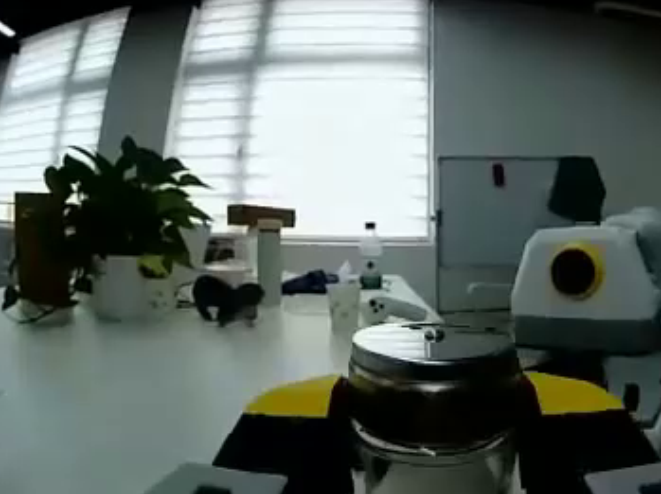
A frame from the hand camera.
Between the spot at pixel (173, 441) and the spot at pixel (499, 224), the nearer to the camera turns out to be the spot at pixel (173, 441).
From the viewpoint of this photo, the seasoning bottle near (430, 481) is 0.09 meters away.
Looking through the camera, the spot at pixel (393, 95) is about 2.26 meters away.
In this image, the depth of the spot at pixel (529, 175) is roughly 1.87 meters.
